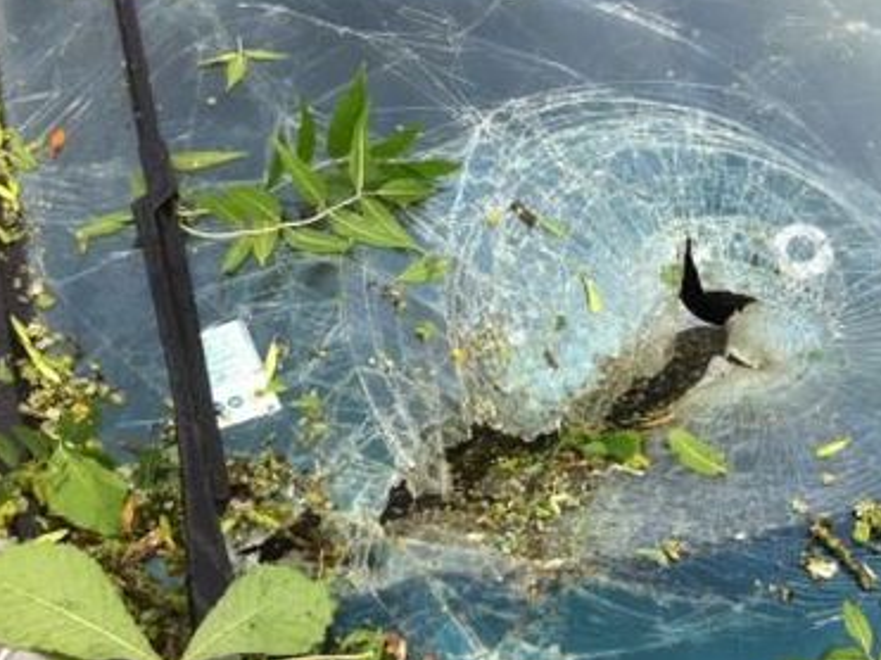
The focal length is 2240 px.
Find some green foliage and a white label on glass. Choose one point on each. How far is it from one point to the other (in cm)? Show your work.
Green foliage: pixel (309, 188), depth: about 186.3 cm
White label on glass: pixel (236, 376), depth: about 175.2 cm
Difference across the image: about 16.1 cm
Depth difference = 186.3 - 175.2 = 11.1 cm
Distance = sqrt(difference across the image^2 + depth difference^2) = sqrt(16.1^2 + 11.1^2) = 19.6 cm
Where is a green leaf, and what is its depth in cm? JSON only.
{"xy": [264, 618], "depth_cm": 147.5}
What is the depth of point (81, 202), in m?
1.890
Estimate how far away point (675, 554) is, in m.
1.673
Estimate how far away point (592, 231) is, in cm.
189.9
